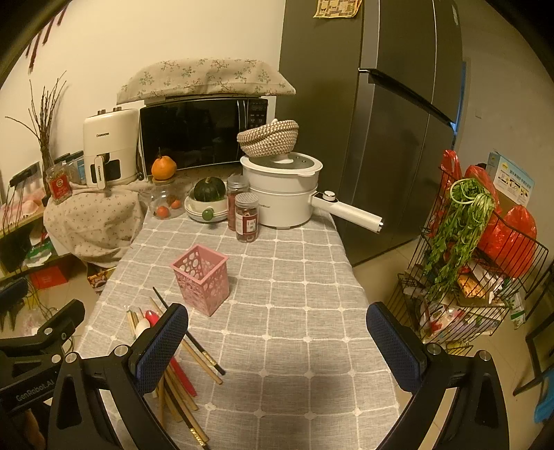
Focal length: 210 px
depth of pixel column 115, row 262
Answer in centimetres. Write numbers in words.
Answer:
Sixty-six centimetres
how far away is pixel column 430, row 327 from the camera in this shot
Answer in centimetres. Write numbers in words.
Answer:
Thirty-nine centimetres
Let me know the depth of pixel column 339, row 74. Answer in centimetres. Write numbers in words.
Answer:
Fifty-two centimetres
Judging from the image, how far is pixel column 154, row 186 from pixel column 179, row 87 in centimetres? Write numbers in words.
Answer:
Thirty-two centimetres
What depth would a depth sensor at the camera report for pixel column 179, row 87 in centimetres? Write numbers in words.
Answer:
Forty-six centimetres
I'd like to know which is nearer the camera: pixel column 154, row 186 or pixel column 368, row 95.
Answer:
Pixel column 368, row 95
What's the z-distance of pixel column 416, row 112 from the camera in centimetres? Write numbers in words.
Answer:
Fifty-seven centimetres
